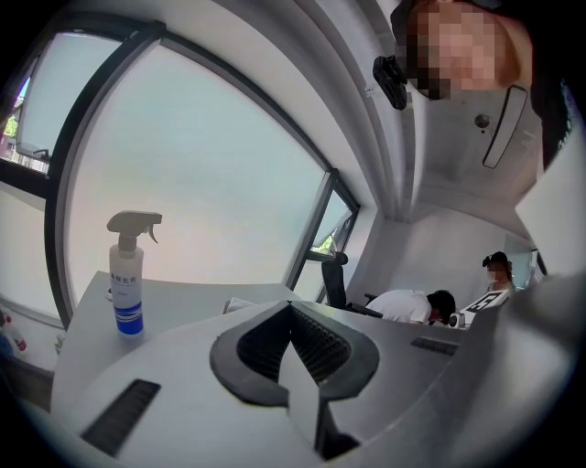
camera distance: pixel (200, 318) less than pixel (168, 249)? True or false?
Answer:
true
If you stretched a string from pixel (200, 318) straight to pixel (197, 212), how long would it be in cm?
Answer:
The distance of pixel (200, 318) from pixel (197, 212) is about 54.9 centimetres.
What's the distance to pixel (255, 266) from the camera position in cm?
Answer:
The distance between the camera and pixel (255, 266) comes out to 101.6 centimetres.
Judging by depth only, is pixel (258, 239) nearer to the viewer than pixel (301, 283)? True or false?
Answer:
true
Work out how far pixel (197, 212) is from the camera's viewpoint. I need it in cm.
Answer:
The camera sees pixel (197, 212) at a depth of 64.0 centimetres.
